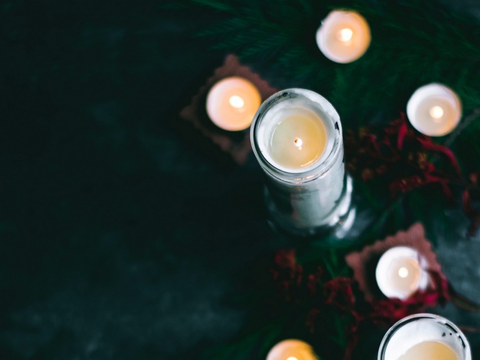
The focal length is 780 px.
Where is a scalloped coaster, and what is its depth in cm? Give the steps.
Pixel: (211, 132)
Edge pixels: (208, 153), (237, 58)
Apparent size = √((237 - 208)² + (153 - 58)²) = 99 px
Real size ≈ 7.3 cm
Depth = focal length · real size / apparent size = 780 · 7.3 / 99 = 57.5 cm
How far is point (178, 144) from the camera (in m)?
0.582
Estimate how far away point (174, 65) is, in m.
0.590
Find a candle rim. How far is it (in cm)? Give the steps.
Pixel: (315, 166)
Edge pixels: (289, 89), (305, 181)
Apparent size = √((305 - 289)² + (181 - 89)²) = 93 px
Real size ≈ 5.5 cm
Depth = focal length · real size / apparent size = 780 · 5.5 / 93 = 46.1 cm
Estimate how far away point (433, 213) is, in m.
0.550
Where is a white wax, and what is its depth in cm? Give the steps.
Pixel: (292, 132)
Edge pixels: (259, 144), (332, 126)
Apparent size = √((332 - 259)² + (144 - 126)²) = 75 px
Real size ≈ 4.7 cm
Depth = focal length · real size / apparent size = 780 · 4.7 / 75 = 48.9 cm
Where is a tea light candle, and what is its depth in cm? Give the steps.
Pixel: (343, 36)
Edge pixels: (320, 49), (367, 23)
Apparent size = √((367 - 320)² + (49 - 23)²) = 54 px
Real size ≈ 3.9 cm
Depth = focal length · real size / apparent size = 780 · 3.9 / 54 = 56.3 cm
